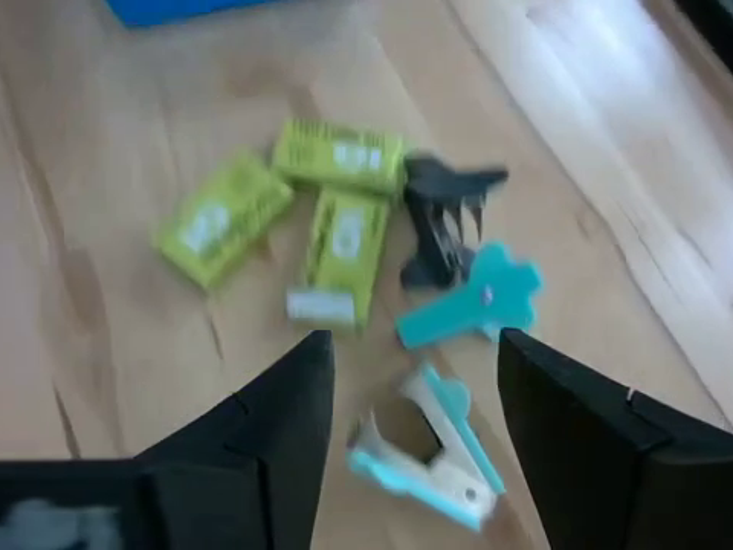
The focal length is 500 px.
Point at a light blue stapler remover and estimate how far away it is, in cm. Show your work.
Pixel: (454, 482)
Endpoints: (412, 496), (467, 386)
Size in pixels = √((467 − 412)² + (496 − 386)²) = 123 px
Physical size ≈ 4.0 cm
Depth = focal length × physical size / size in pixels = 500 × 4.0 / 123 = 16.3 cm
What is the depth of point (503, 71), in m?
0.255
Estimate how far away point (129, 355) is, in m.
0.179
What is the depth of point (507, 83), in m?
0.252
